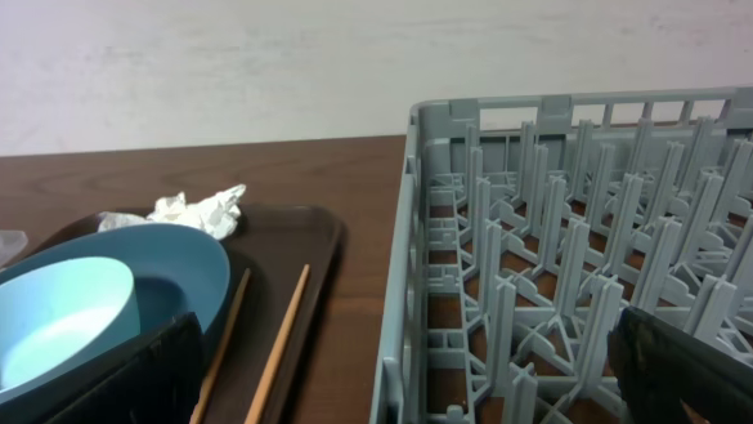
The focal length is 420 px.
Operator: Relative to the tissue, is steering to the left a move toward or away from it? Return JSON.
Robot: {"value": "toward"}
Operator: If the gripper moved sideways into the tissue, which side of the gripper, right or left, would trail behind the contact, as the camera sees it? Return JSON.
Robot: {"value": "right"}
